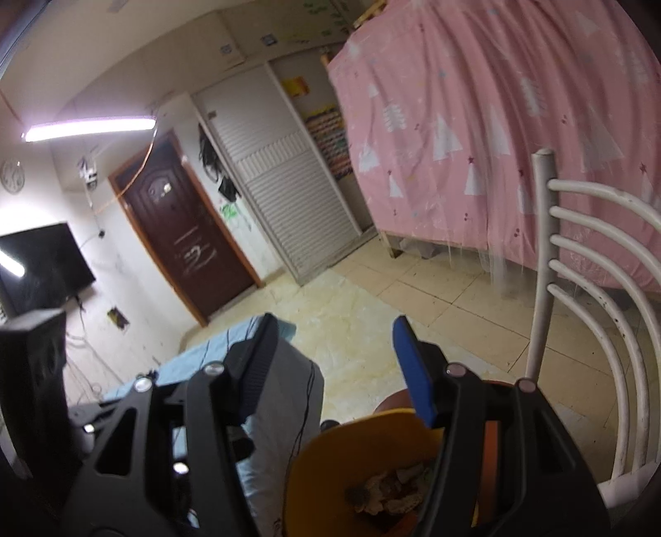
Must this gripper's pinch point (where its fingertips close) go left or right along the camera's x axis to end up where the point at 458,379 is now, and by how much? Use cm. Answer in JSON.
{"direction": "right", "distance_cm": 4.0}

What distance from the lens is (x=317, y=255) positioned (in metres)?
2.303

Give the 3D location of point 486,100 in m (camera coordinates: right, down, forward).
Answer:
(0.592, -0.626, 0.719)

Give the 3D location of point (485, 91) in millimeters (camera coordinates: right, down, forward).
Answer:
(583, -657, 690)

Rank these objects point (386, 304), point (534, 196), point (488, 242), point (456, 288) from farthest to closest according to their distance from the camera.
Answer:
point (386, 304)
point (456, 288)
point (488, 242)
point (534, 196)

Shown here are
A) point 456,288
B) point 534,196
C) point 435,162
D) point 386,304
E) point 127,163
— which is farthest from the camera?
point 127,163

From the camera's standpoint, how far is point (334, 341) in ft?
4.725

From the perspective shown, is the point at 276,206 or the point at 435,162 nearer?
the point at 435,162

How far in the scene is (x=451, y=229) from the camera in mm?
1203

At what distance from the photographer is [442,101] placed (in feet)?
2.988

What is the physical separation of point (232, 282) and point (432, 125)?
247.2 cm

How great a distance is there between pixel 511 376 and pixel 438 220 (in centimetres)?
86.4

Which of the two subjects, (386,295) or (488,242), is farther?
(386,295)

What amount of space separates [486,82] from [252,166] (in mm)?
1782

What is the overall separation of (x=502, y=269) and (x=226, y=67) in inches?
97.69

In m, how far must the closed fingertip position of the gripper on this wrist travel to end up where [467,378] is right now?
0.073

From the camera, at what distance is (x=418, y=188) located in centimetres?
129.9

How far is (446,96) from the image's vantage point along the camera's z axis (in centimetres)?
86.9

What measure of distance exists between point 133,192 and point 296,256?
197.5 centimetres

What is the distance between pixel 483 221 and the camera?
0.983 meters

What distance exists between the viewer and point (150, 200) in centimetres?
216.2

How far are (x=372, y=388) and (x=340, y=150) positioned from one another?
2001mm

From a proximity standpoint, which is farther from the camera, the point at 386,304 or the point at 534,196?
the point at 386,304

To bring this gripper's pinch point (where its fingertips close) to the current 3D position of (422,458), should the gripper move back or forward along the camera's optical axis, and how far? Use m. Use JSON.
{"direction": "forward", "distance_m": 0.165}

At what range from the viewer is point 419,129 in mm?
1120

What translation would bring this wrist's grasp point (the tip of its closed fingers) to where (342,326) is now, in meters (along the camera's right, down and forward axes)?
(0.044, 0.366, 1.409)

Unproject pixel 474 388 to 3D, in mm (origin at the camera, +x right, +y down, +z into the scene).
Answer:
(45, 41, 65)
